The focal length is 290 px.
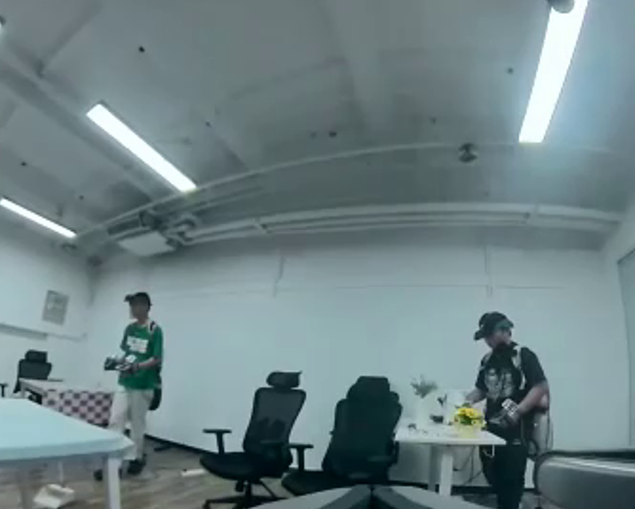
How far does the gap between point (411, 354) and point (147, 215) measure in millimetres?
3855

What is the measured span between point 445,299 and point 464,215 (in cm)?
88.7

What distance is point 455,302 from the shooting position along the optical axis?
2.78 m

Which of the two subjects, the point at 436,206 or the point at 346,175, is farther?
the point at 346,175

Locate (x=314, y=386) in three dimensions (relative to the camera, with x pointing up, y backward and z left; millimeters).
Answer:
(-1413, -2895, 63)

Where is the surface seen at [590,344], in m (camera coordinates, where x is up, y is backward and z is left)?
(-0.713, -2.014, -2.725)

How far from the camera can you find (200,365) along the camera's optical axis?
3.56 m

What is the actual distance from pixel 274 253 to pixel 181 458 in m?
2.83

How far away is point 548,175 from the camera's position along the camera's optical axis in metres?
2.67

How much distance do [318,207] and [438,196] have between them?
1.49m

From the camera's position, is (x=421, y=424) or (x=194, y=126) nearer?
(x=421, y=424)

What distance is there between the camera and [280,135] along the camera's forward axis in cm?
347.3

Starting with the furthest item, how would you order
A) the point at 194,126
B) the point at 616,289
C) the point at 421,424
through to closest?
the point at 194,126, the point at 616,289, the point at 421,424

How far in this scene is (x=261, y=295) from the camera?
3.69 metres

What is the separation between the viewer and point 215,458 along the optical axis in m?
1.68

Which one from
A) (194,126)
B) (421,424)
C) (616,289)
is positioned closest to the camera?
(421,424)

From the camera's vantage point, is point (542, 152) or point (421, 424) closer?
point (421, 424)

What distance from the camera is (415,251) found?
3.23 metres

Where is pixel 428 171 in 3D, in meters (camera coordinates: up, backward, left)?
(0.972, -3.158, -1.196)

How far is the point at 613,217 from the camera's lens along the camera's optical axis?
2.02 meters

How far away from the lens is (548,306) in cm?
237.8

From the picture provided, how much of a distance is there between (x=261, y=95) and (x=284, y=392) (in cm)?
290.1

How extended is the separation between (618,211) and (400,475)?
3749mm
